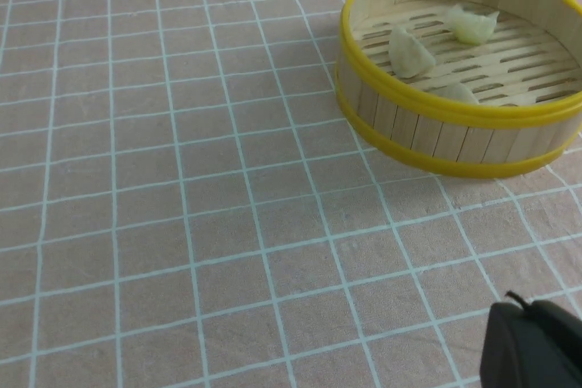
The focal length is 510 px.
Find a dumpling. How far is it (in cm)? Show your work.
Position in the image: (411, 57)
Endpoints: (391, 67), (419, 41)
Span in the image = √((419 − 391)² + (67 − 41)²) = 38 px
Actual span ≈ 3.0 cm
Depth = focal length × actual span / span in the image = 510 × 3.0 / 38 = 40.3 cm
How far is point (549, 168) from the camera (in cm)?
41.8
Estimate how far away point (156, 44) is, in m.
0.50
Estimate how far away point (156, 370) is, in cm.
30.2
